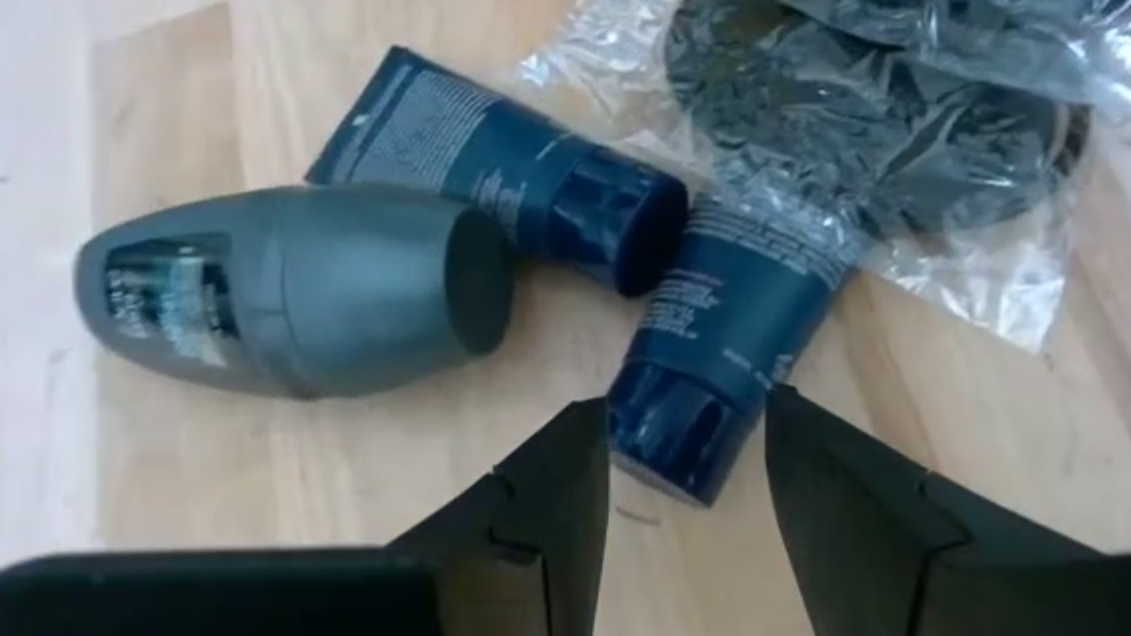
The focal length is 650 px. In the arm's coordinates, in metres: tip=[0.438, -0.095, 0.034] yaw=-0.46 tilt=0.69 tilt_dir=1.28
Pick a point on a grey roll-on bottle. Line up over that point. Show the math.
Grey roll-on bottle: pixel (287, 289)
Spot straight below the gripper: (685, 420)
Gap right in the image ≈ -0.073 m
Gap up in the image ≈ 0.024 m
Image right, in the arm's axes = (cos(yaw), sin(yaw)) = (cos(-0.46), sin(-0.46)) = (0.896, -0.444)
Image up, in the arm's axes = (-sin(yaw), cos(yaw)) = (0.444, 0.896)
Move = gap right × image right + gap up × image up = -0.073 × (0.896, -0.444) + 0.024 × (0.444, 0.896) = (-0.055, 0.054) m
Goal = tip + move = (0.438, -0.095) + (-0.055, 0.054) = (0.383, -0.041) m
Length of the move = √((-0.055)² + 0.054²) = 0.077 m
Lined up already (within 0.02 m)? 0.077 ≥ 0.02, so no
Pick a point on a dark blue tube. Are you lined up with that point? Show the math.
Dark blue tube: pixel (727, 341)
Spot straight below the gripper: (685, 420)
Gap right in the image ≈ 0.008 m
Gap up in the image ≈ 0.015 m
Image right, in the arm's axes = (cos(yaw), sin(yaw)) = (cos(-0.46), sin(-0.46)) = (0.896, -0.444)
Image up, in the arm's axes = (-sin(yaw), cos(yaw)) = (0.444, 0.896)
Move = gap right × image right + gap up × image up = 0.008 × (0.896, -0.444) + 0.015 × (0.444, 0.896) = (0.014, 0.010) m
Goal = tip + move = (0.438, -0.095) + (0.014, 0.010) = (0.452, -0.085) m
Length of the move = √(0.014² + 0.010²) = 0.017 m
Lined up (within 0.02 m)? 0.017 < 0.02, so yes
